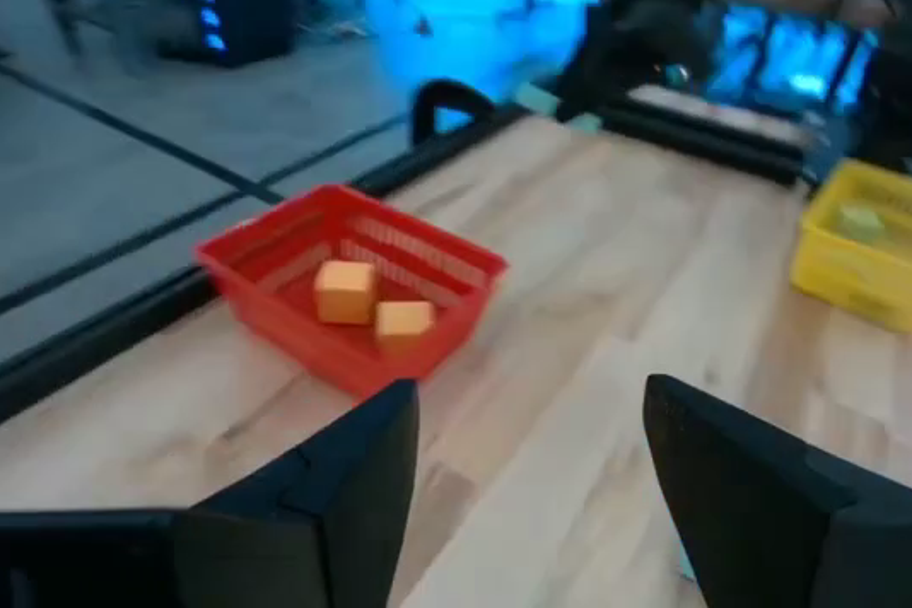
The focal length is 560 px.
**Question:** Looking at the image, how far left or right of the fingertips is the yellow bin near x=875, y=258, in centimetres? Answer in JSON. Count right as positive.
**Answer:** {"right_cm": 26.1}

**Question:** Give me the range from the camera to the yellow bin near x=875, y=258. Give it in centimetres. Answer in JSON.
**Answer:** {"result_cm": 37.8}

